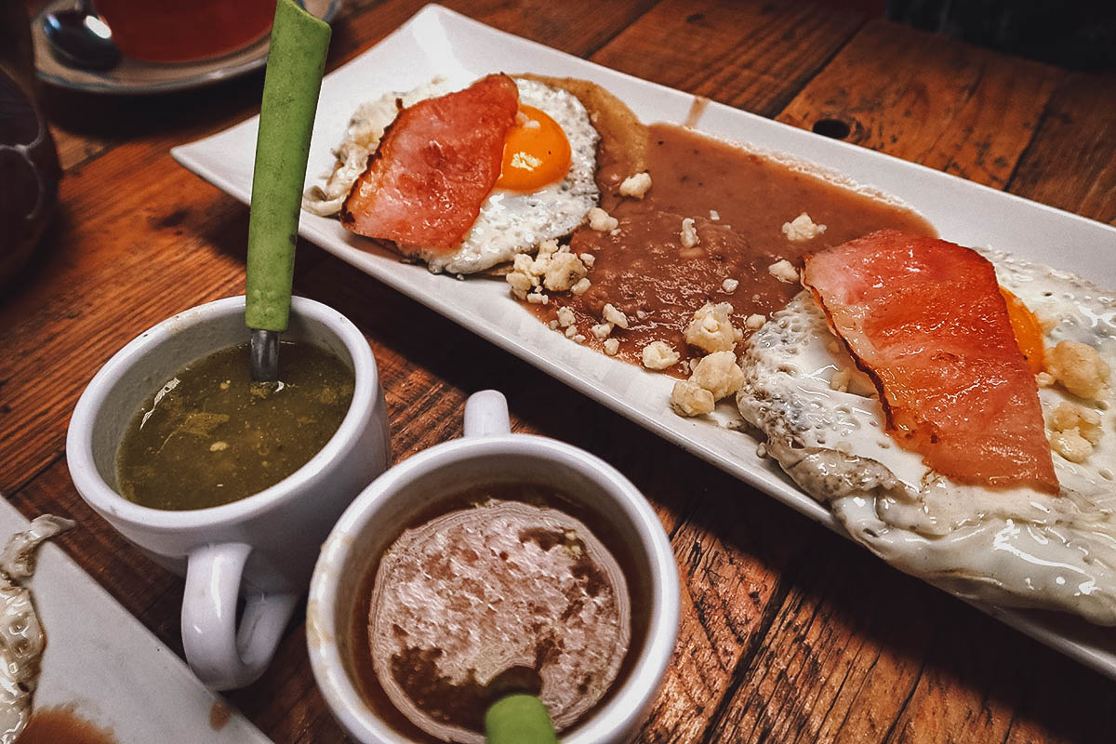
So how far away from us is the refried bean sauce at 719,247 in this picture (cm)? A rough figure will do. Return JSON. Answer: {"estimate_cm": 27}
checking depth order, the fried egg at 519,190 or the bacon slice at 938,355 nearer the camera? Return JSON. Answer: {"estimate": "bacon slice"}
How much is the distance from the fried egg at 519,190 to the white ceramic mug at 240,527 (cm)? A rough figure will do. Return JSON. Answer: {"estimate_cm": 16}
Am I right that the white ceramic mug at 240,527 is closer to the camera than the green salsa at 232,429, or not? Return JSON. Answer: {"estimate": true}
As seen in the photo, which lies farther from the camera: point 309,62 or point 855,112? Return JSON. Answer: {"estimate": "point 855,112"}
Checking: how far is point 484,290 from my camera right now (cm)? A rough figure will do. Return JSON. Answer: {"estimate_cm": 26}
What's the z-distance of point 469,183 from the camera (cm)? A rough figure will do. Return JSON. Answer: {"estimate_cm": 28}
